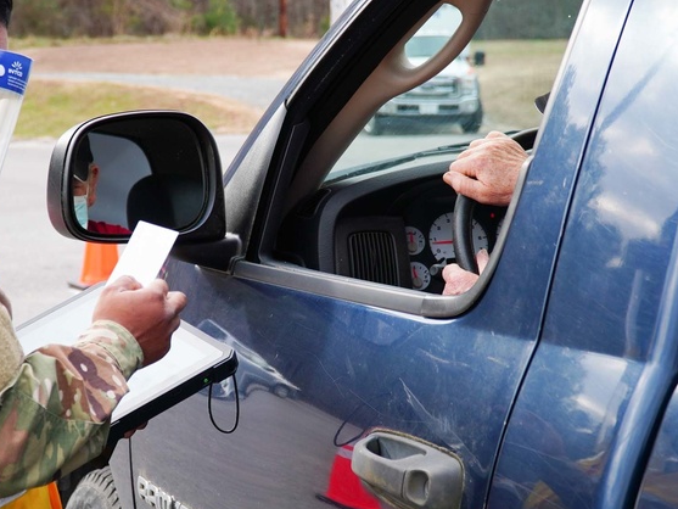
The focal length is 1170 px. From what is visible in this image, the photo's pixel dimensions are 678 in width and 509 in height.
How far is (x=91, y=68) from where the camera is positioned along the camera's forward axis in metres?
35.2

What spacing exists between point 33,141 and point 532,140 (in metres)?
21.7

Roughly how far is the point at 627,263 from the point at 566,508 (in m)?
0.28

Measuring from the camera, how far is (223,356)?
2.06 meters

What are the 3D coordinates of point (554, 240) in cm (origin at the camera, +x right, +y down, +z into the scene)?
(26, -2, 146)

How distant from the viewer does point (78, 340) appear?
1828 millimetres

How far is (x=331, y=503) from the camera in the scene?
176 cm

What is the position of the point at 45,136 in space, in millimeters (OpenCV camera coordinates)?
(-6286, -2522, 24652)

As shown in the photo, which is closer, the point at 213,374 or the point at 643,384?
the point at 643,384

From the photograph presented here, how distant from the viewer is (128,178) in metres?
2.32

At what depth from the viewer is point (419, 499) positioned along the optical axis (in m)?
1.52

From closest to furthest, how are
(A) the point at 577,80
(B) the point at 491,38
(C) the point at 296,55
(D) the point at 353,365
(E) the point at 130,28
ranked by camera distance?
1. (A) the point at 577,80
2. (D) the point at 353,365
3. (B) the point at 491,38
4. (C) the point at 296,55
5. (E) the point at 130,28

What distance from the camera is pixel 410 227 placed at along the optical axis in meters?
2.65

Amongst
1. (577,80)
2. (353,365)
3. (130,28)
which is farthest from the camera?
(130,28)

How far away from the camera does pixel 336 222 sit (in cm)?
250

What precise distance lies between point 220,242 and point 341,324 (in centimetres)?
50

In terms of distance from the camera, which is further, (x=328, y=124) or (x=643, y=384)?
(x=328, y=124)

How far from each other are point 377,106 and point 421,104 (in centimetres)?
36

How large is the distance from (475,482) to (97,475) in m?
1.63

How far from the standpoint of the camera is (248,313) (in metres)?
2.19

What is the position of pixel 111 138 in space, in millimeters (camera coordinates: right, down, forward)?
(-450, -230, 2283)

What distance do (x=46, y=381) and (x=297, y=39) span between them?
4548 cm

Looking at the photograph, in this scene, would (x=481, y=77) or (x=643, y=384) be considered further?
(x=481, y=77)
